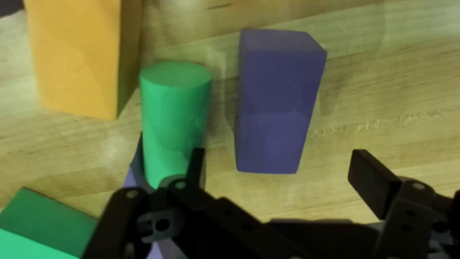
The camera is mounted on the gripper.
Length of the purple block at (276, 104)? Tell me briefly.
around 79 millimetres

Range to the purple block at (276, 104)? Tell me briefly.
Approximately 128 millimetres.

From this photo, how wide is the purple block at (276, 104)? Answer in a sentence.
My estimate is 37 millimetres.

